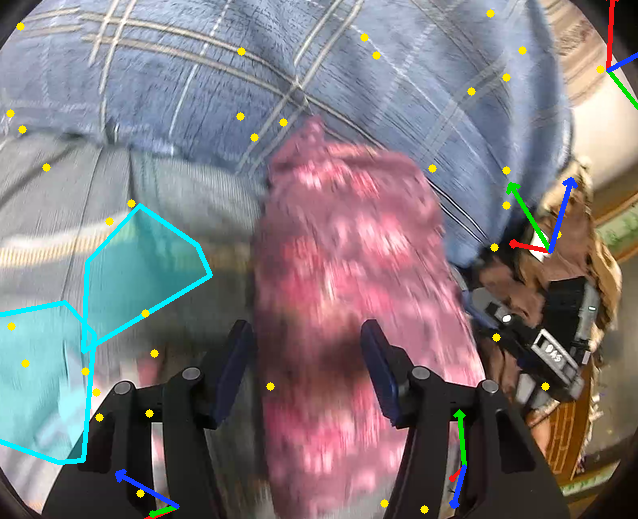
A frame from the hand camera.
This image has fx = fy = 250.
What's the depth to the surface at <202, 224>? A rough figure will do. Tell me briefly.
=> Estimated at 15 centimeters.
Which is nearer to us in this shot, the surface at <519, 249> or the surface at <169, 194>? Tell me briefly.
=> The surface at <169, 194> is in front.
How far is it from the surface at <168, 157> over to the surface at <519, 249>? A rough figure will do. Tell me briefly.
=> Looks like 58 centimeters.
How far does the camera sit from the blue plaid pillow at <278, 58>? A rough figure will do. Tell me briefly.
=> 14 centimeters or so.
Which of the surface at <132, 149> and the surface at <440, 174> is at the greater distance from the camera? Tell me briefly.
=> Probably the surface at <440, 174>.
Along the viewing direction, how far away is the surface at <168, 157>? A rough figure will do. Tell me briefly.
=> I'd estimate 17 centimeters.
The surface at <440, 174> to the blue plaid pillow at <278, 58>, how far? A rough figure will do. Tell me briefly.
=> My estimate is 23 centimeters.
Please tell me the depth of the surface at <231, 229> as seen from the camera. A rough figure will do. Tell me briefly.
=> The surface at <231, 229> sits about 17 centimeters away.
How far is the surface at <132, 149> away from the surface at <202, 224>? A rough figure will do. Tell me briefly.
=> My estimate is 10 centimeters.
